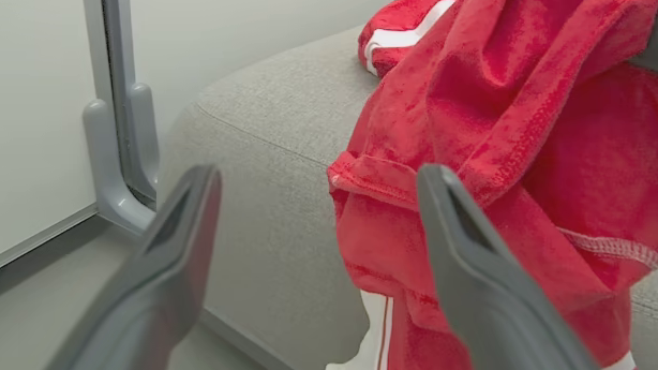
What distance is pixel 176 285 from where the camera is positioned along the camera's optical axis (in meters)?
0.082

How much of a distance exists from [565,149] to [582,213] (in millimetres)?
26

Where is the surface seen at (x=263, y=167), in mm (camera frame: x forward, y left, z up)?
(472, 59, 16)

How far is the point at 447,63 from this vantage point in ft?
0.647

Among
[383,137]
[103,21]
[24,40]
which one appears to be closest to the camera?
[383,137]

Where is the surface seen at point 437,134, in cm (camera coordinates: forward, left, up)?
(20.4, -4.2, 2.0)

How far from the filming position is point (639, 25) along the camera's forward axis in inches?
6.88

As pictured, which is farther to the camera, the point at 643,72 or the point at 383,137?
the point at 383,137

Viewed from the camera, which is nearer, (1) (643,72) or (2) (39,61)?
(1) (643,72)

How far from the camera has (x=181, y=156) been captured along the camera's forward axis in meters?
0.530

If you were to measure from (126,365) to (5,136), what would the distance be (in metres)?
0.678

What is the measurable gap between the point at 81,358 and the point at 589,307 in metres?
0.192

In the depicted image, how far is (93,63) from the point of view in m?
0.699

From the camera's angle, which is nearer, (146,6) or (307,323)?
(307,323)

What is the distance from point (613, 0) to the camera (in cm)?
17.0

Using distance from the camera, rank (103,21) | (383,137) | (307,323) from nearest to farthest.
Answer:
1. (383,137)
2. (307,323)
3. (103,21)

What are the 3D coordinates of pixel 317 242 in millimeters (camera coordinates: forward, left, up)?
(445, 10, -48)

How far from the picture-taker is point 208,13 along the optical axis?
0.844m

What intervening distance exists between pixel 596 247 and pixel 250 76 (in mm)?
432

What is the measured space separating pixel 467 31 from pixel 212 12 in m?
0.734

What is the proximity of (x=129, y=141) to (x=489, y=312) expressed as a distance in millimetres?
812

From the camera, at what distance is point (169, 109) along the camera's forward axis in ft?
2.793

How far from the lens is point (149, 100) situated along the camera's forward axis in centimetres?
80.3
